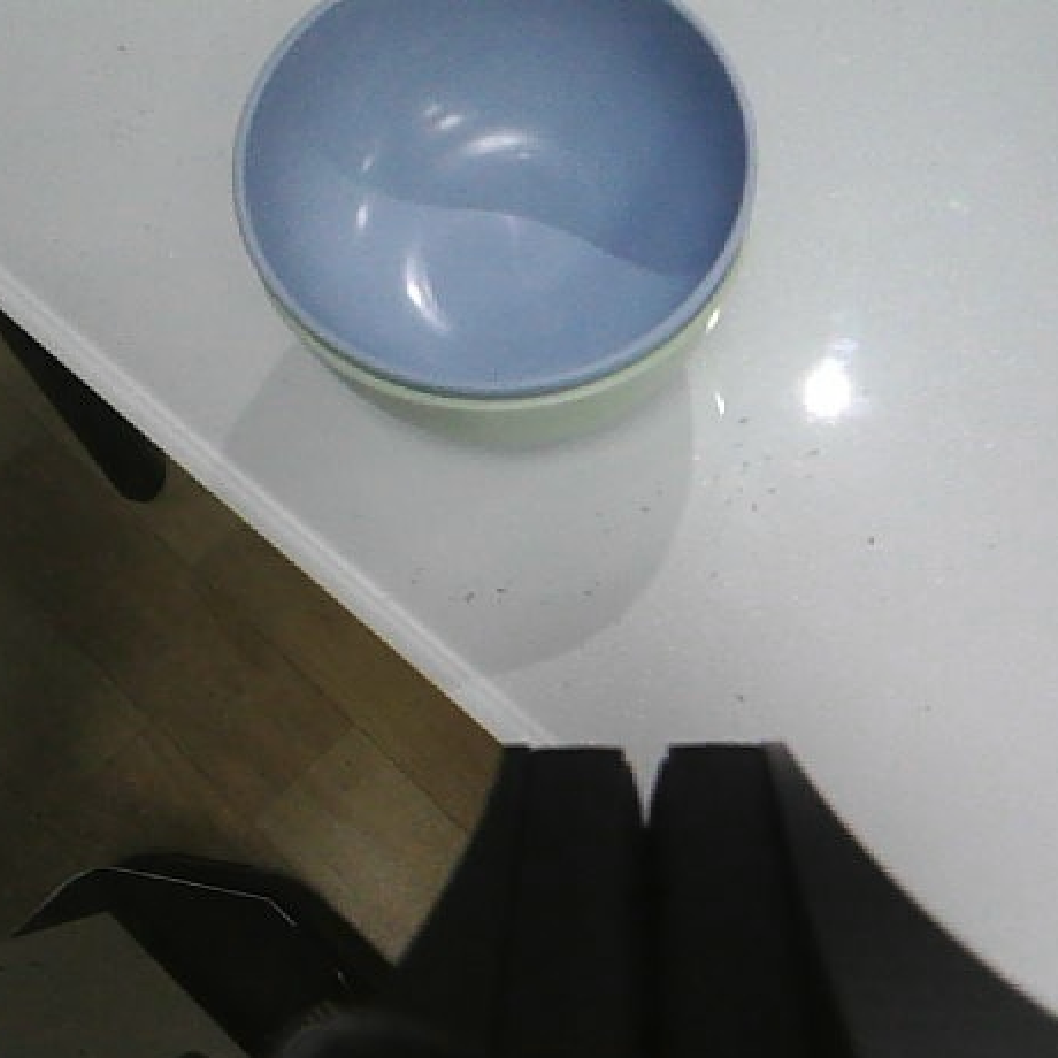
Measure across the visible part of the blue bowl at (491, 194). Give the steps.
Real size ~ 13.3 cm
Edges: (235, 200), (748, 200)
Apparent size = 748 - 235 = 513 px
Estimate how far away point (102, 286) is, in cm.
37.1
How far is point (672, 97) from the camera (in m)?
0.321
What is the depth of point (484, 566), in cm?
32.8
